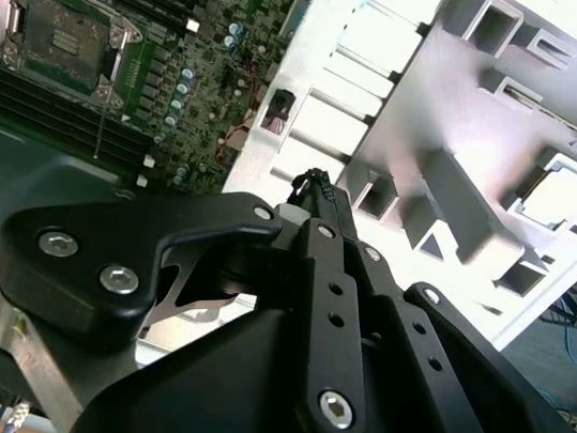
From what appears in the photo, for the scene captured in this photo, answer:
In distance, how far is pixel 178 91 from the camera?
0.334 metres

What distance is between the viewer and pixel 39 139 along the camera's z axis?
360 millimetres

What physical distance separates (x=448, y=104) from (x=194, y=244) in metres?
0.309

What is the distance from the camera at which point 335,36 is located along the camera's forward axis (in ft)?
0.566

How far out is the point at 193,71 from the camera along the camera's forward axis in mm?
327

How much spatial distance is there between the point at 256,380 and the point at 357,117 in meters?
0.317

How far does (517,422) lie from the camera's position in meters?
0.086

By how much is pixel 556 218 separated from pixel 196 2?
34.9cm

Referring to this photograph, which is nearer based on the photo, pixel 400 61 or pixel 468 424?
pixel 468 424

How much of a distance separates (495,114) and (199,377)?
1.164 feet

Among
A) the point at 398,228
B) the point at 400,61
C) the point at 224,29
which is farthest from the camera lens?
the point at 398,228

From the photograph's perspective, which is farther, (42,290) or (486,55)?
(486,55)

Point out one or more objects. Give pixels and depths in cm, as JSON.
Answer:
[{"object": "cpu", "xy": [562, 192], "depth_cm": 36.4}]

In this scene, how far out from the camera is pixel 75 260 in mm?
74

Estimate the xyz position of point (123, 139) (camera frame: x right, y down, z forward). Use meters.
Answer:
(-0.138, -0.064, 0.357)

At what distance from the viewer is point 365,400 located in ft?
0.226

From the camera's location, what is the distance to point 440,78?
33.7cm

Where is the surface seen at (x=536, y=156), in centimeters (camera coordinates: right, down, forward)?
(21.5, -5.2, 36.5)
